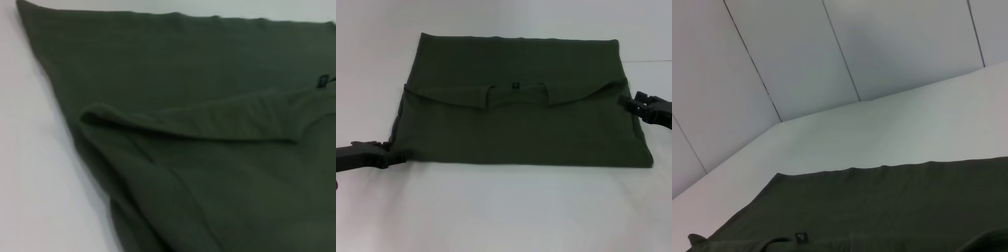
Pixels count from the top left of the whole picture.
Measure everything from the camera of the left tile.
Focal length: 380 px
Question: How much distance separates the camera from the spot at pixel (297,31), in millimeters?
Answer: 592 millimeters

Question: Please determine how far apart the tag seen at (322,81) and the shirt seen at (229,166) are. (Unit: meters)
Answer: 0.217 meters

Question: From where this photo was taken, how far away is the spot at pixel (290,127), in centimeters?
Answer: 36.2 centimeters

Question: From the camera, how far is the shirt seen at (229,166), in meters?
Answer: 0.300 meters

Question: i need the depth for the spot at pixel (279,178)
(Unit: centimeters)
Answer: 30.3 centimeters

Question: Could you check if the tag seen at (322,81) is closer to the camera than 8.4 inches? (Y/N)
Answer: N

